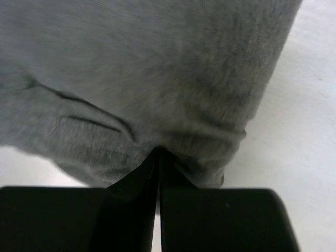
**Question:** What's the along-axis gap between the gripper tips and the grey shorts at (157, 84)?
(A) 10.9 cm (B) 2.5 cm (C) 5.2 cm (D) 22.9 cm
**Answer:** B

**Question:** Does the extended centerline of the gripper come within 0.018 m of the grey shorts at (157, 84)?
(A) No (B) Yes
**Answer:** A

